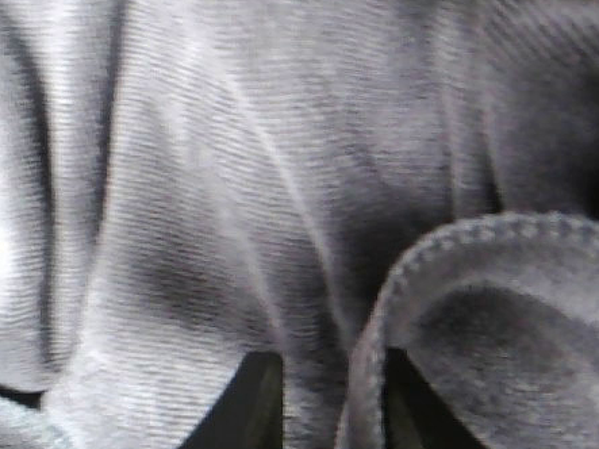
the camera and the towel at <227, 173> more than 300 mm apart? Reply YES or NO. NO
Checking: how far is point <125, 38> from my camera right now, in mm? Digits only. 143
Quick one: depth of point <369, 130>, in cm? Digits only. 12.4
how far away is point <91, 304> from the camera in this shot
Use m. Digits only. 0.152
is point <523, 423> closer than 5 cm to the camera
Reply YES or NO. NO
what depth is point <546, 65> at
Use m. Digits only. 0.101
